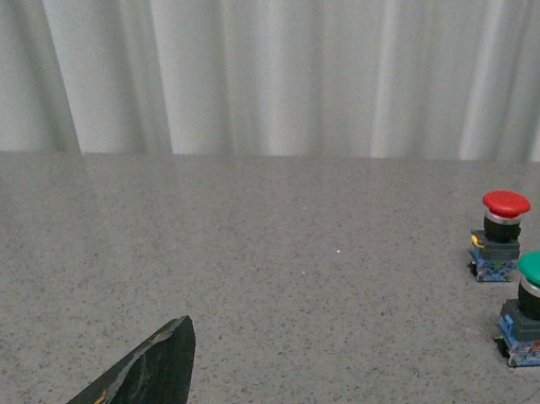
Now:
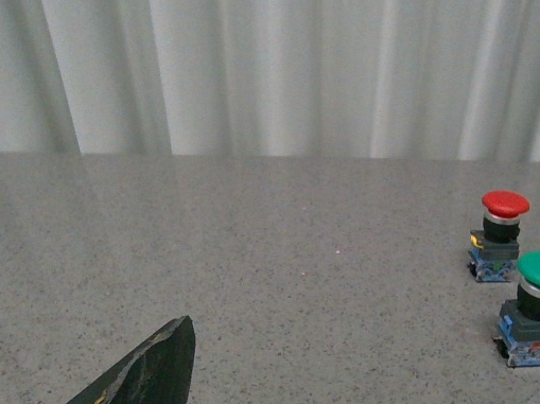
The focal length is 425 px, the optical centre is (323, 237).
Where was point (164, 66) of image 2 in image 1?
[165, 65]
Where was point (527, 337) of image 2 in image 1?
[528, 337]
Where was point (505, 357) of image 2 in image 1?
[506, 357]
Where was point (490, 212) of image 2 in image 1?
[491, 212]
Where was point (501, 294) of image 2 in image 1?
[501, 293]
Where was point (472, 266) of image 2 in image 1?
[473, 266]
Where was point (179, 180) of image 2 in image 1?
[180, 180]
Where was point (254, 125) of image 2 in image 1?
[254, 125]
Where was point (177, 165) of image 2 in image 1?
[178, 165]
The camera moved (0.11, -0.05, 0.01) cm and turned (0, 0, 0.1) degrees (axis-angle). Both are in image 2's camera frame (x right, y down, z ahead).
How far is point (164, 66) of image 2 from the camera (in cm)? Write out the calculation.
In image 1: (165, 65)
Lens distortion: small
Without the rotation = (165, 65) rotated by (0, 0, -0.1) degrees = (165, 65)
Disparity in x = 165 - 164 = 1 px, too small to triangulate
Estimated depth: about 62.3 cm
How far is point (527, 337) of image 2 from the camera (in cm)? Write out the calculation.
In image 1: (528, 337)
Lens distortion: small
Without the rotation = (528, 337) rotated by (0, 0, -0.1) degrees = (528, 337)
Disparity in x = 528 - 527 = 1 px, too small to triangulate
Estimated depth: about 28.5 cm
